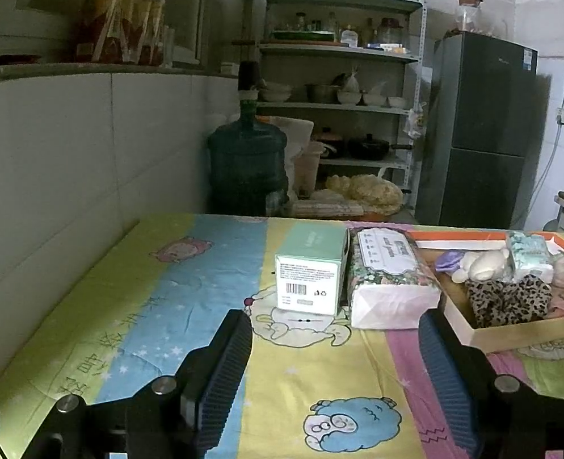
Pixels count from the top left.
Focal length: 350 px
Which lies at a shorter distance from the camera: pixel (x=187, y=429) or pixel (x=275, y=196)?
pixel (x=187, y=429)

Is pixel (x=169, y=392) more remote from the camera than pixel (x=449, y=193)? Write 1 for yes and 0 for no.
0

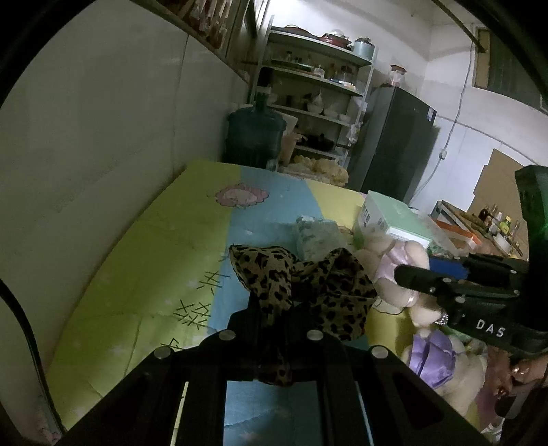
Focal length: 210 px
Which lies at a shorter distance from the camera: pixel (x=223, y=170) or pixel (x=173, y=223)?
pixel (x=173, y=223)

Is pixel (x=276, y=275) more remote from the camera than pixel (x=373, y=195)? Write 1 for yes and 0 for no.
0

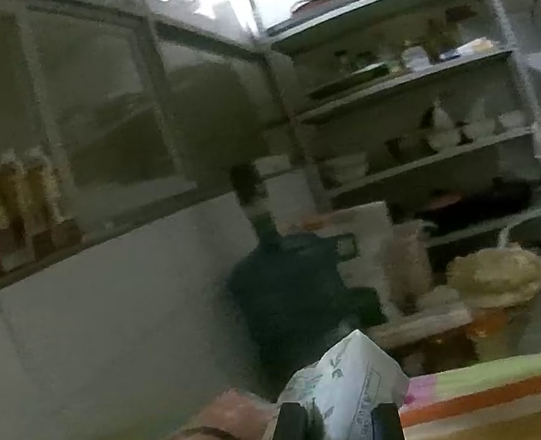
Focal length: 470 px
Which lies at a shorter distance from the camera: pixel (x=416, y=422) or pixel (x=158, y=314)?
pixel (x=416, y=422)

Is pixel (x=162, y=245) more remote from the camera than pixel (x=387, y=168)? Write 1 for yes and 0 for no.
0

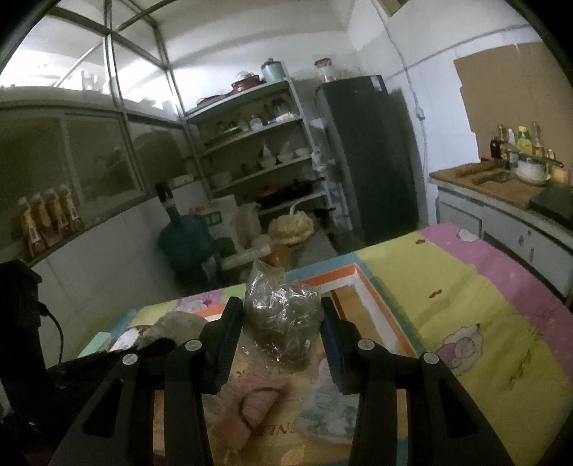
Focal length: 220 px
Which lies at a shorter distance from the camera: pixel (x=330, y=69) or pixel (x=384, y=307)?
pixel (x=384, y=307)

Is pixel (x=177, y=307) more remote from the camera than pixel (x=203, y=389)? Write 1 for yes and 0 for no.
1

